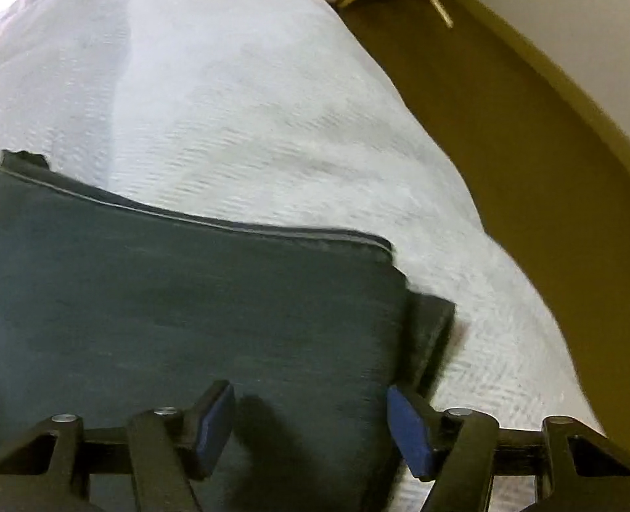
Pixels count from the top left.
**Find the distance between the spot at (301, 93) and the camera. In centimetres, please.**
It's roughly 35.2 centimetres from the lens.

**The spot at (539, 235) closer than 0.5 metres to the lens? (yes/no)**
No.

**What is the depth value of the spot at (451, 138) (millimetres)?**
Maybe 1258 millimetres.

